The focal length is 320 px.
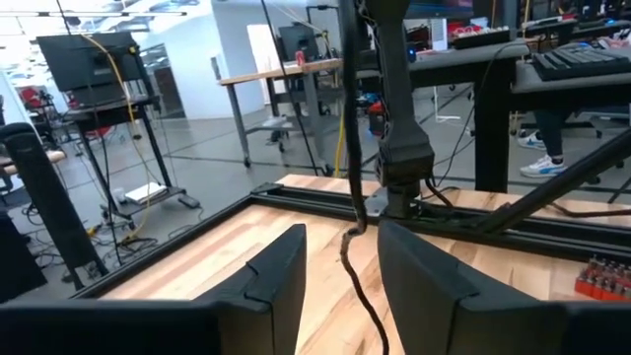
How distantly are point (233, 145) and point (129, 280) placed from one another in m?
3.990

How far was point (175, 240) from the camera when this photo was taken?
24.06 inches

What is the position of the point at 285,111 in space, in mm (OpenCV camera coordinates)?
(-395, -829, 3872)

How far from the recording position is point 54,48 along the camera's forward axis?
6.895ft

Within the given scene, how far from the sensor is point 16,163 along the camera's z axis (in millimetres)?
1423

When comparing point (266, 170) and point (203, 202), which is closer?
point (203, 202)

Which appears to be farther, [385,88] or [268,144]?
[268,144]

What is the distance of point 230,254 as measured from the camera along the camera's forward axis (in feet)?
1.838

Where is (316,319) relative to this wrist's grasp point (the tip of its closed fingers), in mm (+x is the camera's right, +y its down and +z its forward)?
(-11, 152, 280)

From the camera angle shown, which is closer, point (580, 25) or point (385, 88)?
point (385, 88)

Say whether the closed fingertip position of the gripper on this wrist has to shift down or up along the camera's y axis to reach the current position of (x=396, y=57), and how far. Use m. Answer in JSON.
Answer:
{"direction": "up", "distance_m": 0.202}

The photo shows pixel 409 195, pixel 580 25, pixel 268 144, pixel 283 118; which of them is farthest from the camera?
pixel 268 144

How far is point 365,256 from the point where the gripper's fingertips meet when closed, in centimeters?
40.1

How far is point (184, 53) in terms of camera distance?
5449mm

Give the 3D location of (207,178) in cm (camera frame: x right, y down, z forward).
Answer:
(-117.6, -1.5, 339.8)

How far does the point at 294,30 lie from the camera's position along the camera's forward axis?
3.847 metres

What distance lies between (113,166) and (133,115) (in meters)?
1.234

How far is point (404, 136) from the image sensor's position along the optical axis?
0.495 m

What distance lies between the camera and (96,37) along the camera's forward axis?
2.235 meters

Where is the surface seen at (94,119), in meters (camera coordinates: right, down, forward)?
(-1.650, -0.447, 2.332)

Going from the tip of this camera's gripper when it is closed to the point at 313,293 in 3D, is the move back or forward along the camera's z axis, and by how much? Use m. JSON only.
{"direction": "forward", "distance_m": 0.327}

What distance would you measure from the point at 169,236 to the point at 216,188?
820mm

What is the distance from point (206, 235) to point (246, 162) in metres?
2.990

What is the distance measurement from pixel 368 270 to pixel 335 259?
0.058 metres

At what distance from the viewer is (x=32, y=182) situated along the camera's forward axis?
4.841 ft

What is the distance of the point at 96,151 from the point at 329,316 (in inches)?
162.86

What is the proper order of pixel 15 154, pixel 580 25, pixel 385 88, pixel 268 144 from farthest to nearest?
pixel 268 144 → pixel 580 25 → pixel 15 154 → pixel 385 88
